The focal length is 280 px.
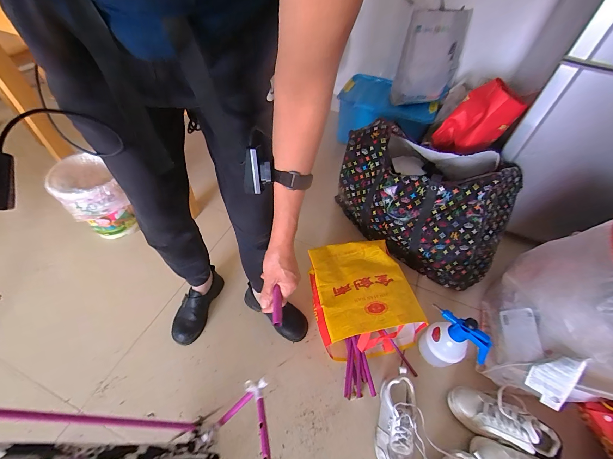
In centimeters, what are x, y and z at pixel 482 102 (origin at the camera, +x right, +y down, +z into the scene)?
(68.0, -49.3, 107.7)

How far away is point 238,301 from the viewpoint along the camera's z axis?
1032 millimetres

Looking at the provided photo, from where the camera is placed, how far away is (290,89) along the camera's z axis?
327 millimetres

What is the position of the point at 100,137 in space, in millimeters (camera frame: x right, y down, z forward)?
(-362, -162, 491)

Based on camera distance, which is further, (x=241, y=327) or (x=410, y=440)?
(x=241, y=327)

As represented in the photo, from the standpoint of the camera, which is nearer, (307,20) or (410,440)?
(307,20)

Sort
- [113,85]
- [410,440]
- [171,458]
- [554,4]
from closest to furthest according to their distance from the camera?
[113,85] < [171,458] < [410,440] < [554,4]

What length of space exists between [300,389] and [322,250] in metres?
0.455

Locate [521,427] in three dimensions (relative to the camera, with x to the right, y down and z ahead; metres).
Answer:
(0.577, 0.531, 0.745)

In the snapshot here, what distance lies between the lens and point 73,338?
980 mm

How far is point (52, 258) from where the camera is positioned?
42.16 inches

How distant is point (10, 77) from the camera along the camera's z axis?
1099 millimetres

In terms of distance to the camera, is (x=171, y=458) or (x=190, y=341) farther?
(x=190, y=341)

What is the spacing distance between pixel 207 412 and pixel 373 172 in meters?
0.946

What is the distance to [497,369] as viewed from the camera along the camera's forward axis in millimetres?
852

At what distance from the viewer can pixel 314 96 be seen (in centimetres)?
33.6

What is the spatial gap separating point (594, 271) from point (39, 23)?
1.169 metres

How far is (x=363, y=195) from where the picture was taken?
1109mm

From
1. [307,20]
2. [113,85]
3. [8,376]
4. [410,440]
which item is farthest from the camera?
[8,376]

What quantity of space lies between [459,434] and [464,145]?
1036mm

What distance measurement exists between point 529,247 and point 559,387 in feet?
2.046

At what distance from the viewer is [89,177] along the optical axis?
1.132 meters

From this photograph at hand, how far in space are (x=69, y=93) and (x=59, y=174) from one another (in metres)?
0.869
